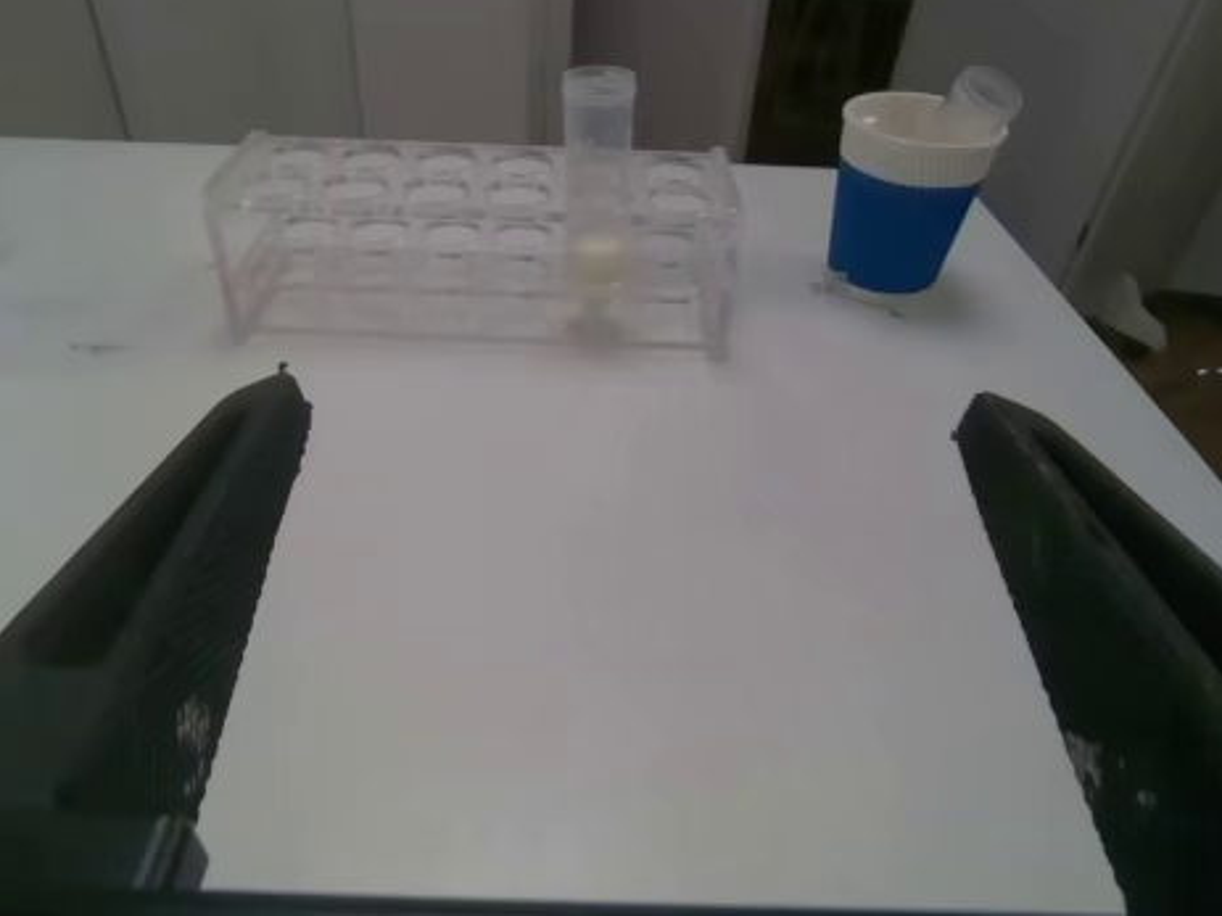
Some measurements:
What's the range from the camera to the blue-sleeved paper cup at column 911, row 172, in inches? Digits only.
15.9
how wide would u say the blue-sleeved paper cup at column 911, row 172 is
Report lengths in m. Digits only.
0.066
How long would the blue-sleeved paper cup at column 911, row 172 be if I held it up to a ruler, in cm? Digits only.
10.4
